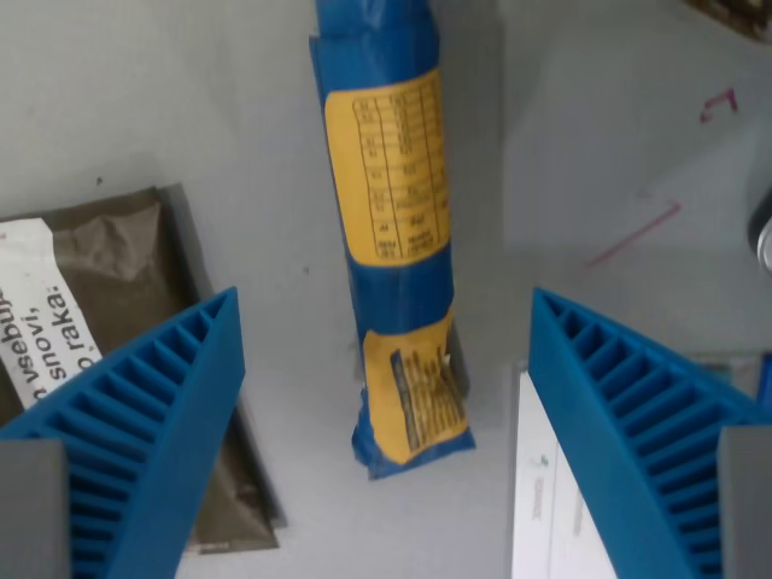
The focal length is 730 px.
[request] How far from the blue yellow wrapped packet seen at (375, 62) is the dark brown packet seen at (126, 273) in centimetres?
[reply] 11.1cm
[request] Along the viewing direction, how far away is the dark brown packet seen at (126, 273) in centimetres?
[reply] 23.6cm
